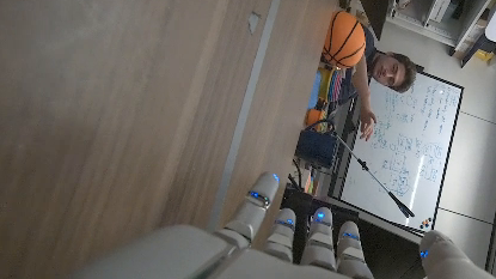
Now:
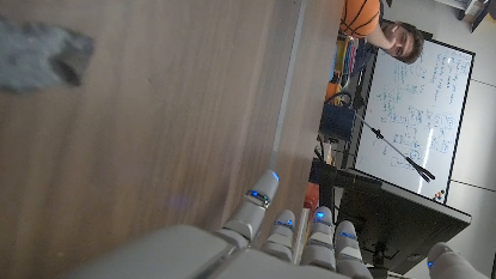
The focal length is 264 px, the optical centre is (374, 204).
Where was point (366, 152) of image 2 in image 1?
[355, 176]
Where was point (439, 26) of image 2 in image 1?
[430, 60]
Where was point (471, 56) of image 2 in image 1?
[460, 90]
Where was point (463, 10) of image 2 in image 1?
[453, 46]
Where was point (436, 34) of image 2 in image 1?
[428, 67]
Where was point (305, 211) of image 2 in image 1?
hidden
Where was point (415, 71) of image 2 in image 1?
[406, 100]
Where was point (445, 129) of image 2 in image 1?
[434, 158]
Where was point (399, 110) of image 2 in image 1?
[389, 137]
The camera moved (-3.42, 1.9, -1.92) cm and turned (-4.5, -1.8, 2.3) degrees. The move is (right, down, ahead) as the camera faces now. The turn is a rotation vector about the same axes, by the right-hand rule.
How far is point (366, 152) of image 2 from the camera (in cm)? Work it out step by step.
Same point in image 1: (355, 176)
Lens distortion: small
Corrected for the turn = (355, 176) rotated by (4.5, 1.8, -2.3) degrees = (362, 156)
Shift in x = 362 - 366 = -4 px, too small to triangulate
Estimated depth ≈ 206.4 cm
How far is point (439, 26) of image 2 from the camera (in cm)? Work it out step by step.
Same point in image 1: (430, 60)
Lens distortion: small, but non-square pixels can throw off triangulation
Estimated depth ≈ 238.3 cm
